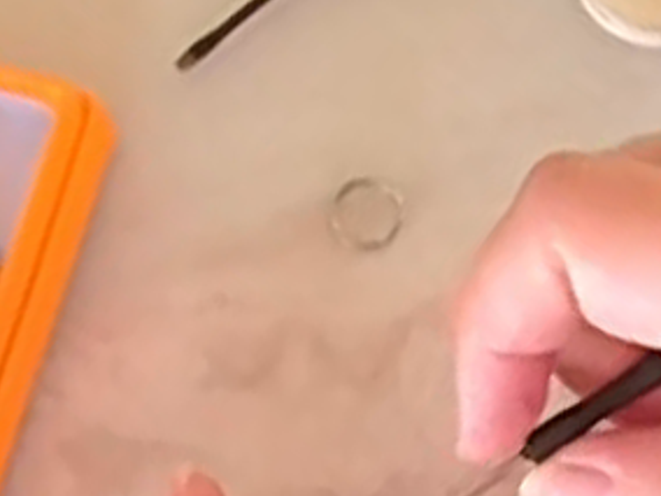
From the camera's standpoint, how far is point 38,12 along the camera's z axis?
34.8 cm

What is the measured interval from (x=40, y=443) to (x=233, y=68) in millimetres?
90

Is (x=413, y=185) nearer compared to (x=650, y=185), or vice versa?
(x=650, y=185)

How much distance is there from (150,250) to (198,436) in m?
0.041

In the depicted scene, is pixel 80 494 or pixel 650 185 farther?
pixel 80 494

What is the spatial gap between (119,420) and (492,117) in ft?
0.331

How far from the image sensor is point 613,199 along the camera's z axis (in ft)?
0.682

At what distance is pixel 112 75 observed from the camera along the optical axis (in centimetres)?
34.2

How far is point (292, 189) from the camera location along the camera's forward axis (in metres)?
0.332

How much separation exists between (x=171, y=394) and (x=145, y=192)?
0.146ft

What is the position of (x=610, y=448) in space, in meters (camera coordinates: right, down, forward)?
(0.041, 0.029, 0.227)

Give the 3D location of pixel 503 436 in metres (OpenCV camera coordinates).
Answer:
(0.025, 0.028, 0.227)

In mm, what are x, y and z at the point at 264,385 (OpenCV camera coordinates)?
(-14, 28, 323)

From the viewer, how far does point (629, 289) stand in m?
0.207

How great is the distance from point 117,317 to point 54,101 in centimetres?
4.7

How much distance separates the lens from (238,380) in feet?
1.063

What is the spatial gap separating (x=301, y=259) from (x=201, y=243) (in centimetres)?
2.2

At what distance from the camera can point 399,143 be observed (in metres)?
0.333

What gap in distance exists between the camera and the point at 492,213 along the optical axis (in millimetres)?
326

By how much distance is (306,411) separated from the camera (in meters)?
0.321
